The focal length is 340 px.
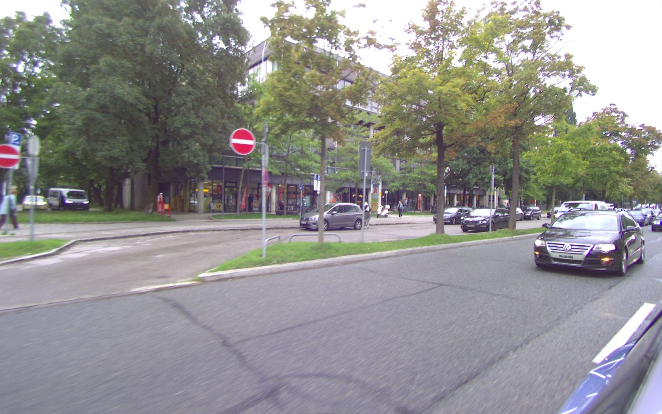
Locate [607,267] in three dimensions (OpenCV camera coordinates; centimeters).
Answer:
(612, 136, 746)

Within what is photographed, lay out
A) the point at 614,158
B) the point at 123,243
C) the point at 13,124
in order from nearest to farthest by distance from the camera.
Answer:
the point at 123,243 → the point at 13,124 → the point at 614,158

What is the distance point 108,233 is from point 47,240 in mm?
3643

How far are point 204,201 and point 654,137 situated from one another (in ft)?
133

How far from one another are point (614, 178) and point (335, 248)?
3269 cm

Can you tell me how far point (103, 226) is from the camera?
1627 centimetres

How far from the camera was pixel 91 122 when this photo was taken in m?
14.8

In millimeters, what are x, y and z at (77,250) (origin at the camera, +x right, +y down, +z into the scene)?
(-7264, 1337, 9978)

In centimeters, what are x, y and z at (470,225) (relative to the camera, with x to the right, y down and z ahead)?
(844, 124, 2013)

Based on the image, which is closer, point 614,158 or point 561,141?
point 561,141

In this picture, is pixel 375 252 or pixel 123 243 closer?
pixel 375 252

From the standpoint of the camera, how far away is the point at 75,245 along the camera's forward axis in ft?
36.4

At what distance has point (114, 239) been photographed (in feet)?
42.0

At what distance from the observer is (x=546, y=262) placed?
8205mm

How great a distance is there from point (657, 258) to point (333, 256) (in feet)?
31.7

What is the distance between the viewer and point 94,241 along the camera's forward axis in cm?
1209

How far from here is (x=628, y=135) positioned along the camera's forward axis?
29.0 m

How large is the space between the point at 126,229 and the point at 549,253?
52.9 ft

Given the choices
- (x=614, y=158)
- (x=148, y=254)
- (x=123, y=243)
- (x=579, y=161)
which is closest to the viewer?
(x=148, y=254)

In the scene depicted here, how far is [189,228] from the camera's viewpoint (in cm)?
1698

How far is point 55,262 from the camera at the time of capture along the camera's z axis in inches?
327

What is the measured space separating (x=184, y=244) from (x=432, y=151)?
10.6m

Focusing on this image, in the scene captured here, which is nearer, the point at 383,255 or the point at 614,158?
the point at 383,255
